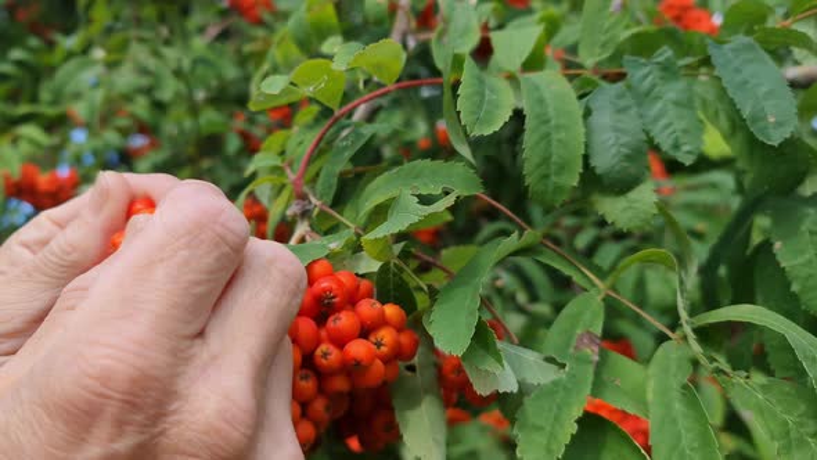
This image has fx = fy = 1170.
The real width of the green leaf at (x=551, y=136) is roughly 1.7 centimetres.
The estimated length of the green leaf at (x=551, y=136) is 3.9 centimetres.
